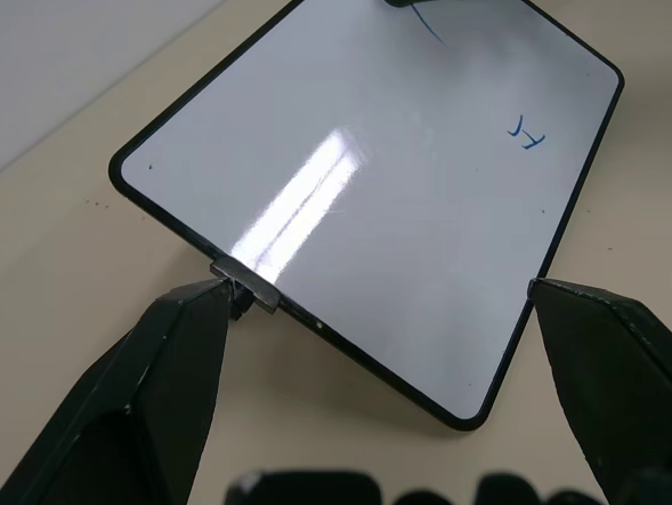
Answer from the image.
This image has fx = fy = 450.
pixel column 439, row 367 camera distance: 20.0 cm.
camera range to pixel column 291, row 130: 21.0 cm.
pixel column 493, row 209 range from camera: 23.4 cm.
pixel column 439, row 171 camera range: 23.2 cm.
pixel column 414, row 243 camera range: 21.5 cm.
